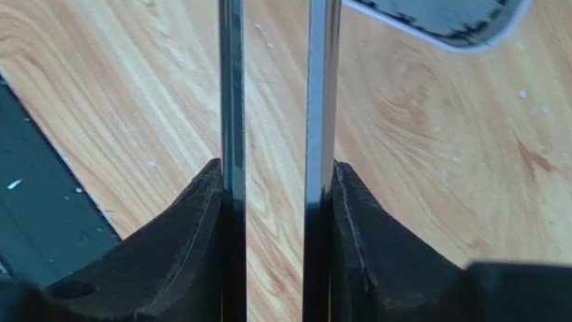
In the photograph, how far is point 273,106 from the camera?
28.3cm

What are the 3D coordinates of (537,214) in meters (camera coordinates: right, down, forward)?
(0.126, 0.026, 0.307)

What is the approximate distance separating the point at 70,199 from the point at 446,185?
18.8cm

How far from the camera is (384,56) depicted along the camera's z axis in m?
0.27

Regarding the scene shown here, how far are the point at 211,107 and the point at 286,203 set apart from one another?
0.06 metres

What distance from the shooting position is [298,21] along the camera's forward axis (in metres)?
0.27

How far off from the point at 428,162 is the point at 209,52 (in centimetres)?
11.7

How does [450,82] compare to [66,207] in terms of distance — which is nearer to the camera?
[450,82]

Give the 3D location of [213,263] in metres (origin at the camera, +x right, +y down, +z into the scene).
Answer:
(-0.010, 0.015, 0.089)

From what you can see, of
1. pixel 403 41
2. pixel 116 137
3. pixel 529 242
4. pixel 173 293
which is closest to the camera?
pixel 173 293

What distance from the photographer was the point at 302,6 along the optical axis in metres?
0.26

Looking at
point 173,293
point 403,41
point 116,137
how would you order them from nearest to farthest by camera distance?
1. point 173,293
2. point 403,41
3. point 116,137

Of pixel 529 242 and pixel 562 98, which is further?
pixel 529 242

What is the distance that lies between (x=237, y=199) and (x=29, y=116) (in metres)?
0.21

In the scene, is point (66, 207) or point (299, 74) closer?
point (299, 74)

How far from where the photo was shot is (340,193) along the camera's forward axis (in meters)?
0.12

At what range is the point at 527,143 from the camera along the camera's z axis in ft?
0.95

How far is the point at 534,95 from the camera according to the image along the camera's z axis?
0.28 metres

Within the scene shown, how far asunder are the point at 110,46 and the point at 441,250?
7.61 inches

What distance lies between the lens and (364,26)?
0.27m

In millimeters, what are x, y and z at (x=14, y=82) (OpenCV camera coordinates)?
(-128, -37, 280)

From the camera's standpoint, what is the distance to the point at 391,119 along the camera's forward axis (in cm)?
28.5
